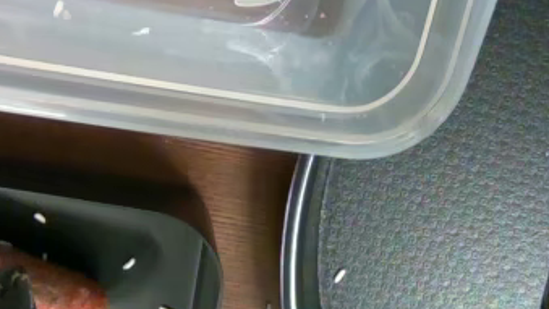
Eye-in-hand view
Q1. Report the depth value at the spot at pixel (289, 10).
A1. About 0.188 m.

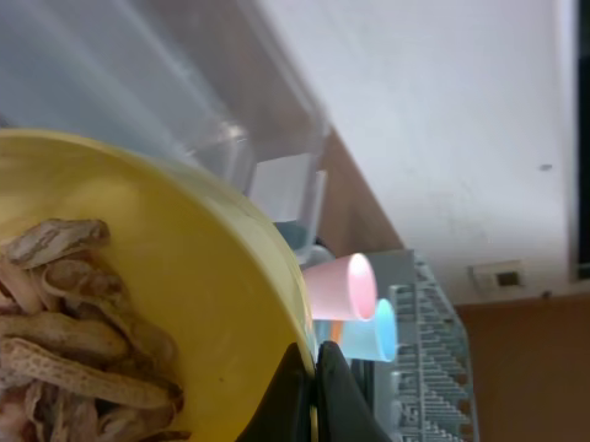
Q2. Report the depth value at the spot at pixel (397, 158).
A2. About 0.773 m.

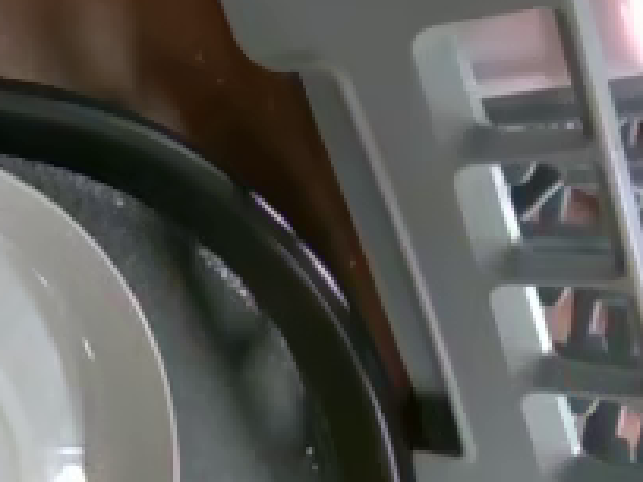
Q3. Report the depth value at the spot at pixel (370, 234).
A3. About 0.345 m.

